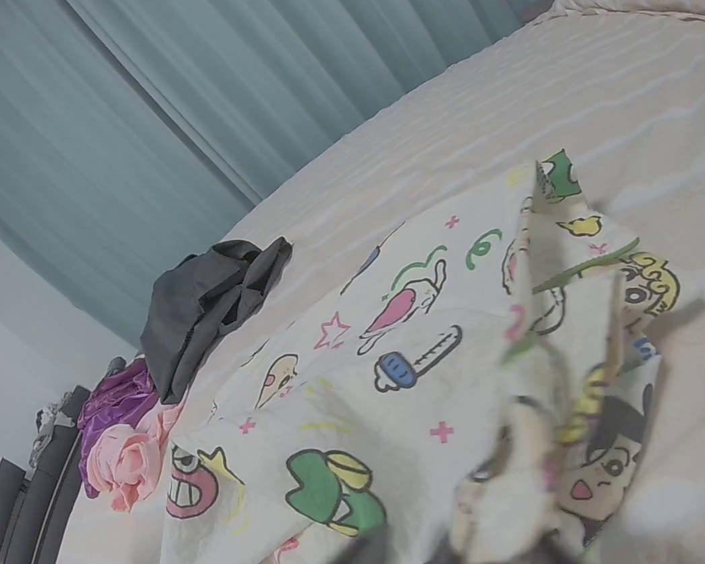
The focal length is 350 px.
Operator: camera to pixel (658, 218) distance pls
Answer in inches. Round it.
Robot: 6 in
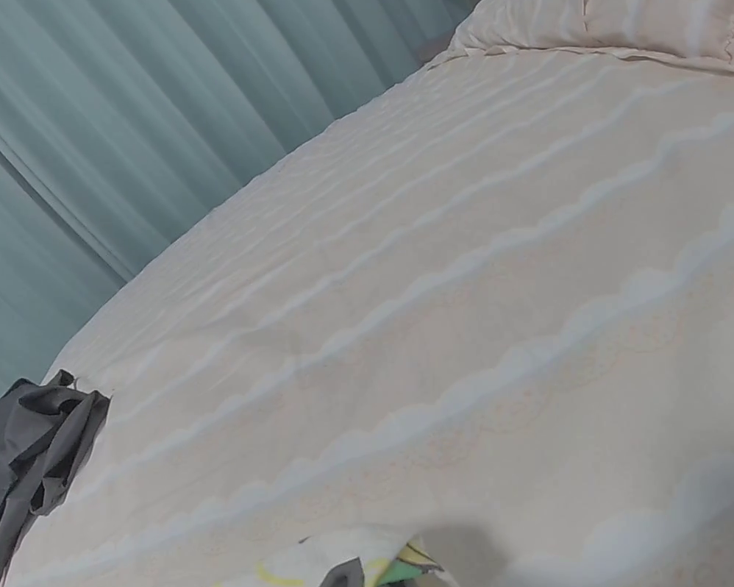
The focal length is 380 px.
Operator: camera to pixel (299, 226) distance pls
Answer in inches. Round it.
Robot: 17 in
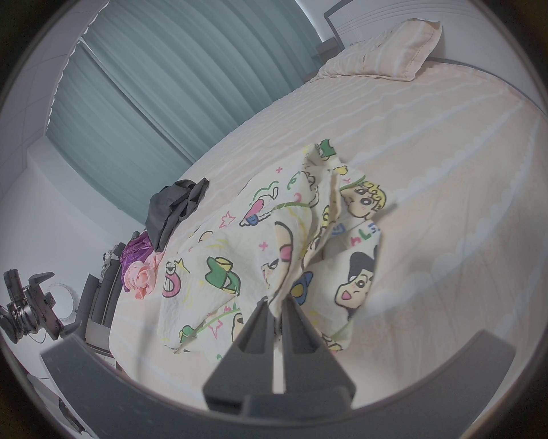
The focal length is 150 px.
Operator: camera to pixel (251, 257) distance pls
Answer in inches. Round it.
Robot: 4 in
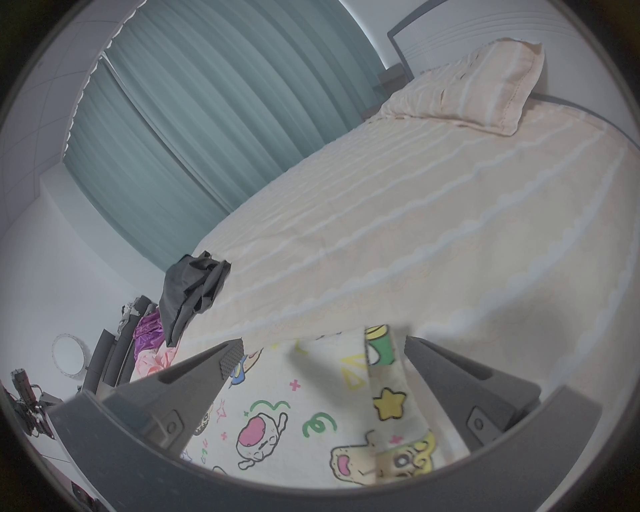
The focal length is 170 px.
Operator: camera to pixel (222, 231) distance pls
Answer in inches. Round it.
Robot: 36 in
